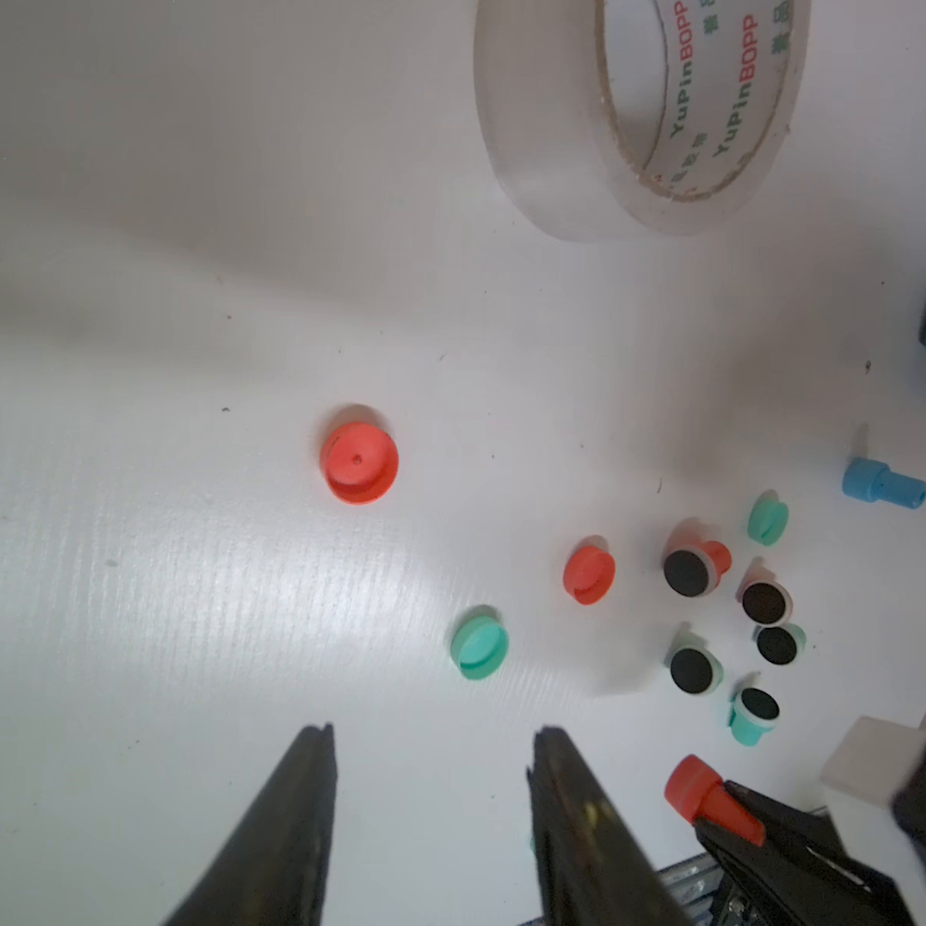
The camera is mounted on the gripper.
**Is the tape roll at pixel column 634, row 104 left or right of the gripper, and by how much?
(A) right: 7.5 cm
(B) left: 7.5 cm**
A

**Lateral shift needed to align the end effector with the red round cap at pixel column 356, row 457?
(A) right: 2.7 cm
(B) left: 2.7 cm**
B

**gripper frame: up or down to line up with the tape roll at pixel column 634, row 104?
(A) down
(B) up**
B

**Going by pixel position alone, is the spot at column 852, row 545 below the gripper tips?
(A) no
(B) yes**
A

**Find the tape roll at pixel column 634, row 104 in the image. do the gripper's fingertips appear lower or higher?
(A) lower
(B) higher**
A

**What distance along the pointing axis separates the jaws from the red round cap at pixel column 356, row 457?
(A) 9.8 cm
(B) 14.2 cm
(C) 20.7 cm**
A

